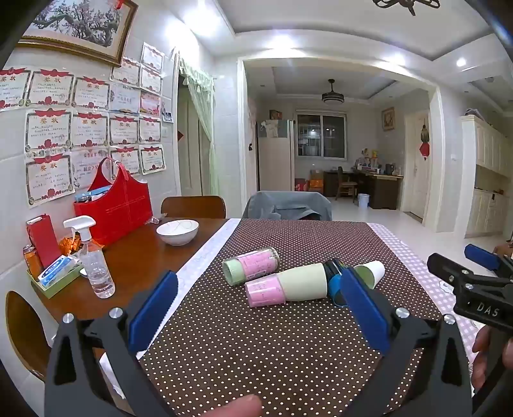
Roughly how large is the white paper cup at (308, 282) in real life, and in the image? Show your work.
Actual span ≈ 8.9 cm
Opposite edges: (281, 287), (326, 279)
Span in the image = √((326 - 281)² + (287 - 279)²) = 46 px
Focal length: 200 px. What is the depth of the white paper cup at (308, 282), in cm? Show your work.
Depth = focal length · actual span / span in the image = 200 · 8.9 / 46 = 38.7 cm
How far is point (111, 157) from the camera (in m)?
0.837
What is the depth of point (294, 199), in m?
1.136
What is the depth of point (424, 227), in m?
2.481
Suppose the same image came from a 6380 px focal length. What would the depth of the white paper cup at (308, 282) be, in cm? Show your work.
Depth = focal length · actual span / span in the image = 6380 · 8.9 / 46 = 1234.4 cm
